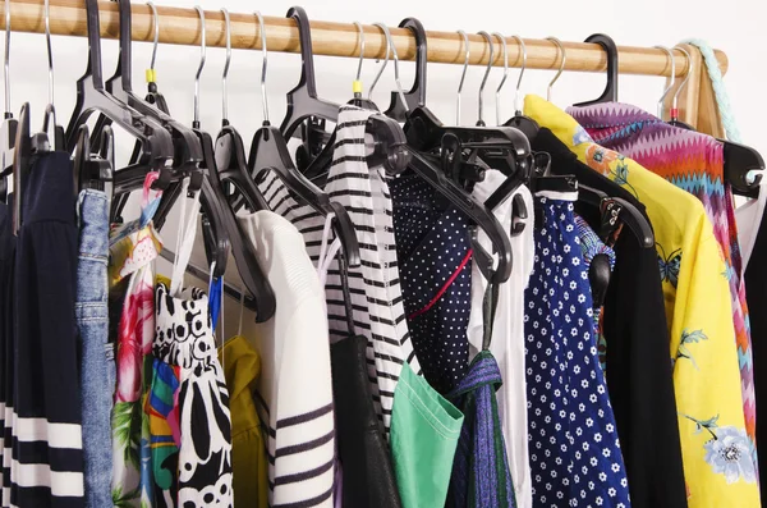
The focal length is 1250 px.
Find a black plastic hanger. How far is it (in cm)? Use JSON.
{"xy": [225, 218], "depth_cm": 136.7}
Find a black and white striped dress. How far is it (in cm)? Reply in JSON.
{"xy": [372, 248], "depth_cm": 138.9}
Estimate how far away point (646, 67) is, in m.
1.874
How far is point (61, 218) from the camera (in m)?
1.225
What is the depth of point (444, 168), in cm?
149.2
